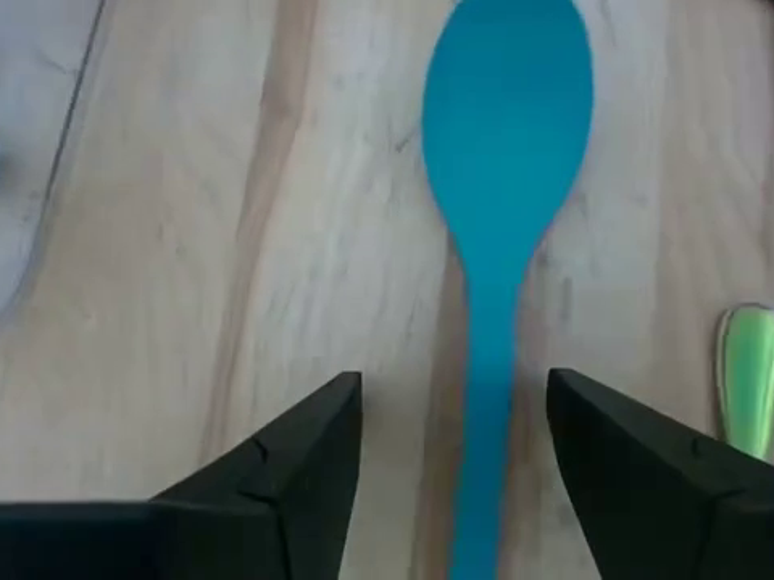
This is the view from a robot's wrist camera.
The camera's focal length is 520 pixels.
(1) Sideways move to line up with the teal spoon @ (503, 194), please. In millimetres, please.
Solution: right 11 millimeters
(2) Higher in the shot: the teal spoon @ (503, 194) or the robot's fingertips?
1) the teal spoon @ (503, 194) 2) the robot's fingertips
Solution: 1
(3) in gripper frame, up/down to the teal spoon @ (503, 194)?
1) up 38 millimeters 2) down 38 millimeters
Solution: 1
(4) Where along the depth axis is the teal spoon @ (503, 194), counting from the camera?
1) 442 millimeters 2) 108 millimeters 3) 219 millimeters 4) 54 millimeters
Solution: 2
